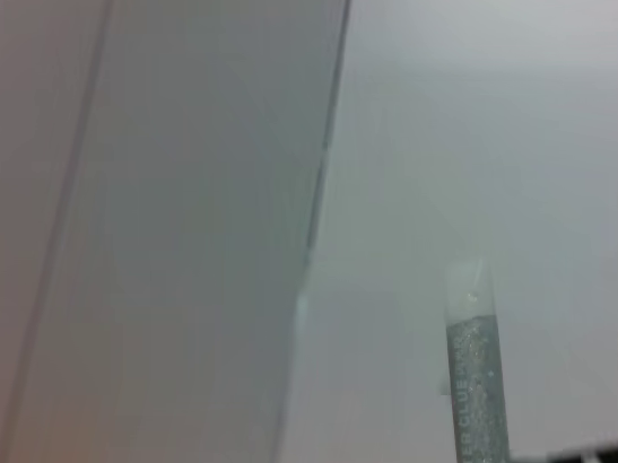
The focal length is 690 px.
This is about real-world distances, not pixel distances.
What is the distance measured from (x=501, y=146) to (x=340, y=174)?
197mm

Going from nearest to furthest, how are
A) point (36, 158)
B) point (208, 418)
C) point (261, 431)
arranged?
point (36, 158)
point (208, 418)
point (261, 431)

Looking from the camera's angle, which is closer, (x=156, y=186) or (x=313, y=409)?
(x=156, y=186)

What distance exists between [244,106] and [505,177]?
31.1 centimetres

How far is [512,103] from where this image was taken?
2.666 feet

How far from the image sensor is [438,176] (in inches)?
32.32

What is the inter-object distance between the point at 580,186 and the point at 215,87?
0.412 m

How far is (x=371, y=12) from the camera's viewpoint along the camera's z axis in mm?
907

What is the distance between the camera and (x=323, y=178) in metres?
0.873

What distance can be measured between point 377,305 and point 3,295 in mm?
453

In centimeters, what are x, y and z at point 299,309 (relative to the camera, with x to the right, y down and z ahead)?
(-1.1, 9.6, 83.9)

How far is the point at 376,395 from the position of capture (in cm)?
78.4

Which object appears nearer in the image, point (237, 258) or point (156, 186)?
point (156, 186)

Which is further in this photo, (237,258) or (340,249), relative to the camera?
(340,249)

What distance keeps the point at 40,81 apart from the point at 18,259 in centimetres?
12.1

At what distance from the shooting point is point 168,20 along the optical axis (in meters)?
0.593

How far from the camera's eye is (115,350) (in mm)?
552

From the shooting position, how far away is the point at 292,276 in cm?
82.4

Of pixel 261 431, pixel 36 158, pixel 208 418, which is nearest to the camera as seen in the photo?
pixel 36 158

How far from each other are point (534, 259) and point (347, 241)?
21.9cm

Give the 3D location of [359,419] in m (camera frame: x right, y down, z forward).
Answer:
(0.058, 0.215, 0.785)

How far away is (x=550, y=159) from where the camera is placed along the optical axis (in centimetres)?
78.2

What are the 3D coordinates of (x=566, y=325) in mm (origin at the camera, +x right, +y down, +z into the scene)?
(274, 101, 734)
